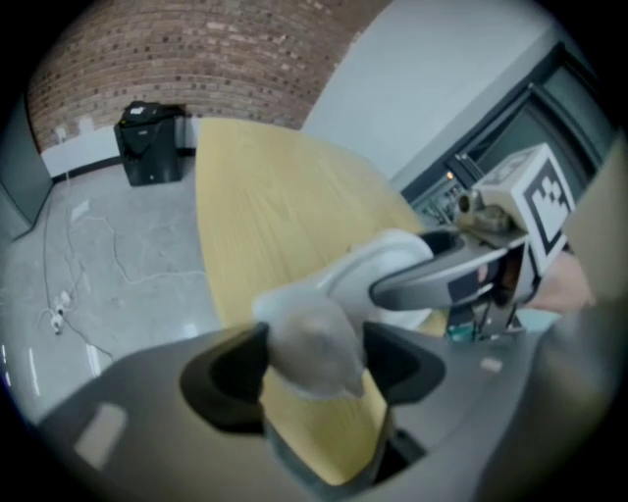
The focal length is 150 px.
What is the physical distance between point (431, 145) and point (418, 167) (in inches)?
6.50

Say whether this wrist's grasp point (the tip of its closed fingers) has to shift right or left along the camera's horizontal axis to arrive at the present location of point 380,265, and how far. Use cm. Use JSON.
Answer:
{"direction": "right", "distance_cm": 3.7}

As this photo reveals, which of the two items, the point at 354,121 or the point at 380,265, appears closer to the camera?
the point at 380,265

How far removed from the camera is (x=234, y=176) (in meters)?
0.163

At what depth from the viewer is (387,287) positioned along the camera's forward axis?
89 mm

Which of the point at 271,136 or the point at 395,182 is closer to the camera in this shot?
the point at 271,136

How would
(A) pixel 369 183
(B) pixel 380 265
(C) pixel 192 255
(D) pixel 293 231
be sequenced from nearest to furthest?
1. (B) pixel 380 265
2. (D) pixel 293 231
3. (A) pixel 369 183
4. (C) pixel 192 255

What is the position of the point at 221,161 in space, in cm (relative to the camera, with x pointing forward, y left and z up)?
(16.6, 13.2, 12.6)

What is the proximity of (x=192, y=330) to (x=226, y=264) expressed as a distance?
2.363 ft

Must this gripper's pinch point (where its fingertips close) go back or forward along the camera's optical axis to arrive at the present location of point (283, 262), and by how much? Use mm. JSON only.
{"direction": "forward", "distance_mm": 32}

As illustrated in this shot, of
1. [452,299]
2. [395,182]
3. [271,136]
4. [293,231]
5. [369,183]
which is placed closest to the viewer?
[452,299]

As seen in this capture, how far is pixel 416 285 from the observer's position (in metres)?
0.077

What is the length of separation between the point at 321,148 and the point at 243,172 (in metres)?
0.273

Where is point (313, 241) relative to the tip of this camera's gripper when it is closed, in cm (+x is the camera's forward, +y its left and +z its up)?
(6.5, 1.2, 6.6)

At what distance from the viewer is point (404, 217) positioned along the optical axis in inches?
15.84

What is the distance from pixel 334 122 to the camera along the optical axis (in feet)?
3.098

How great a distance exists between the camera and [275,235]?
153mm

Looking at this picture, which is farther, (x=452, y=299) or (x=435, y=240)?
(x=435, y=240)

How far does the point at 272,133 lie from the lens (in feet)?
0.914

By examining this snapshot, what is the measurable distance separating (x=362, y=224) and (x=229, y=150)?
0.251m

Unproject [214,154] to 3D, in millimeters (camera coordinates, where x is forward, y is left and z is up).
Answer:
(166, 148, 141)

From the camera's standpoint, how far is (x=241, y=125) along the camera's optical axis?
0.806ft

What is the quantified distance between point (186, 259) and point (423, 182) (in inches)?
61.09

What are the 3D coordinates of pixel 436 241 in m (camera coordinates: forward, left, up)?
(0.126, -0.120, 0.011)

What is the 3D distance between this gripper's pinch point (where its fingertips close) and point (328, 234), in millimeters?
113

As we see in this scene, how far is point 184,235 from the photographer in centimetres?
68.5

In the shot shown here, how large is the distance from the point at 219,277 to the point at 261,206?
94 millimetres
